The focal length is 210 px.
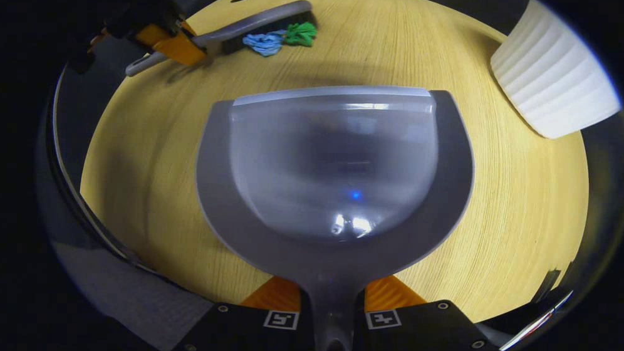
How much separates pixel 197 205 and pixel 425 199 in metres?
0.188

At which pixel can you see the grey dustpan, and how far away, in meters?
(334, 168), 0.143 meters

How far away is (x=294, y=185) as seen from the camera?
0.146 m

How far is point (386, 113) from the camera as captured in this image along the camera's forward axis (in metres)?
0.140

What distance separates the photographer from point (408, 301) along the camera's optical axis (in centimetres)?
7.1

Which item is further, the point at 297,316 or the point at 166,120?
the point at 166,120

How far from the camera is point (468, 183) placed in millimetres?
103

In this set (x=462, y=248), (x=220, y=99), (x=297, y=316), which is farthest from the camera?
(x=220, y=99)

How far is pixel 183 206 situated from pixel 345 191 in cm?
14.6

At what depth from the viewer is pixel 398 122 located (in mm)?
139

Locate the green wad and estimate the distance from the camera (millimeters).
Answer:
[301,34], 160 millimeters

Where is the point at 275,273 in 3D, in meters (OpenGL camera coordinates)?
(-0.023, -0.066, -0.105)

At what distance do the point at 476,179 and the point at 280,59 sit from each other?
233 mm

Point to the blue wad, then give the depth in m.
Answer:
(264, 42), 0.169 m

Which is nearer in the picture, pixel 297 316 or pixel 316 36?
pixel 297 316

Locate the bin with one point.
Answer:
(553, 86)

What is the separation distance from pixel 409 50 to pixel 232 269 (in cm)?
31.0

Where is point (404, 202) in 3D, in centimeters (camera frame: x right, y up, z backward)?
(6.7, -2.2, -13.4)

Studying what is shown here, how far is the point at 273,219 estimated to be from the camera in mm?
144

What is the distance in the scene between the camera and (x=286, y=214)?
5.66 inches

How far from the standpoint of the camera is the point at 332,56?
0.171 m
